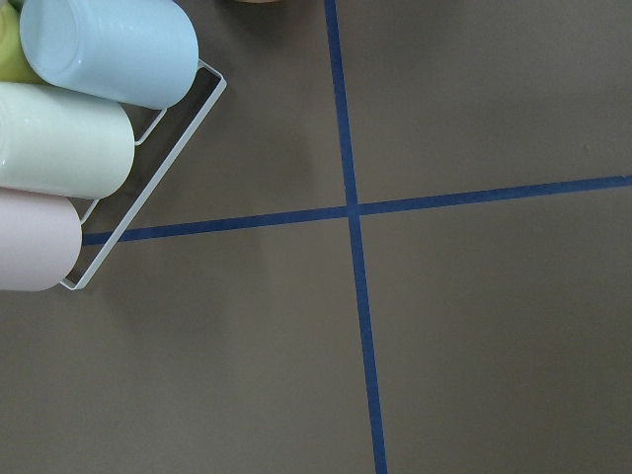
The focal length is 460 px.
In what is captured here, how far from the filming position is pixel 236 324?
40.4 cm

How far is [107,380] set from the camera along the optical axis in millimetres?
406

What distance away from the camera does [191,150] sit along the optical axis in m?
0.409

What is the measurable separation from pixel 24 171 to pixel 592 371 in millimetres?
455

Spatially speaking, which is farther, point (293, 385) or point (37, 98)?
point (293, 385)

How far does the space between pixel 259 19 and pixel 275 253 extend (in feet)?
0.687

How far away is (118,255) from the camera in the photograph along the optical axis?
0.409 meters

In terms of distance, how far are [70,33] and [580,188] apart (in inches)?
15.73

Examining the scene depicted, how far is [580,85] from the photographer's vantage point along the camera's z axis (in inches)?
15.70

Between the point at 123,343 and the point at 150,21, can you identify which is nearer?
the point at 150,21

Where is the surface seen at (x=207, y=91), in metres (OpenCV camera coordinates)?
(-0.096, -0.132, 0.407)

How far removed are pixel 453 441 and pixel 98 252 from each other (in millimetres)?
353

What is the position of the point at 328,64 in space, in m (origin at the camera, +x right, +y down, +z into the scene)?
(0.011, -0.155, 0.407)

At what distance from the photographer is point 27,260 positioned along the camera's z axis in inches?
11.52

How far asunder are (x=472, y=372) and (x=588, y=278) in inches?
5.04

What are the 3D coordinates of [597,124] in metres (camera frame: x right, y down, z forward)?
(0.244, -0.100, 0.398)

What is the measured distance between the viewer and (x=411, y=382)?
1.305 feet

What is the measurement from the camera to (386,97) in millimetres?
404

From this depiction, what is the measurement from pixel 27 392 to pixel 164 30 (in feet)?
1.099

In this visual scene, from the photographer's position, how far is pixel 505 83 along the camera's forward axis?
1.316ft
